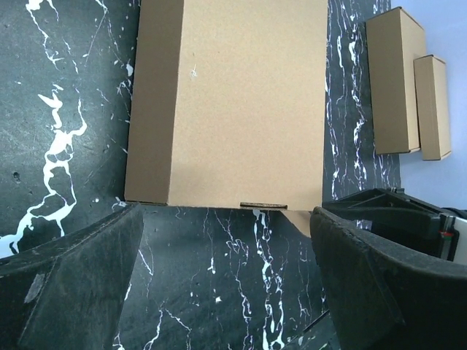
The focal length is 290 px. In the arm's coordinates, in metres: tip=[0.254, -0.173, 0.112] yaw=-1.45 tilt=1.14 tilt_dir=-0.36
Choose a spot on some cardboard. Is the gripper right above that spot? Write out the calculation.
Cardboard: pixel (228, 124)
Spot straight below the gripper: (181, 210)
Offset right in the picture ≈ 0.037 m
Offset up in the picture ≈ 0.060 m
Picture right, in the arm's axes = (cos(yaw), sin(yaw)) = (cos(-1.45), sin(-1.45)) = (0.121, -0.993)
Picture up, in the arm's axes = (-sin(yaw), cos(yaw)) = (0.993, 0.121)
Move = offset right * picture right + offset up * picture up = 0.037 * (0.121, -0.993) + 0.060 * (0.993, 0.121) = (0.064, -0.029) m
Target = tip + move = (0.254, -0.173) + (0.064, -0.029) = (0.318, -0.202) m
Length of the move = sqrt(0.064^2 + (-0.029)^2) = 0.070 m
Lined up (within 0.02 m)? 0.070 >= 0.02, so no
